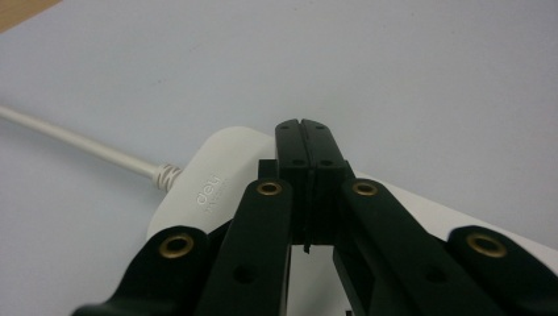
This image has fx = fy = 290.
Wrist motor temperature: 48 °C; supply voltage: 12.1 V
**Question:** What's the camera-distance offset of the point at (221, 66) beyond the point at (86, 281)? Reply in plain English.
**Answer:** 6.6 cm farther.

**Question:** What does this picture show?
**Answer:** A black robotic gripper is positioned over a white, corded device with rounded corners that lies on a pale surface.

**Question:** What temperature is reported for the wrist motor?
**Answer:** 48 °C

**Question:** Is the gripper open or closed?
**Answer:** The gripper is closed.

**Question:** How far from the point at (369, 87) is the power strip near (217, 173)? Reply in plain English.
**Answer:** The distance is about 11.5 cm.

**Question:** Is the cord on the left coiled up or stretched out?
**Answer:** It is stretched out.

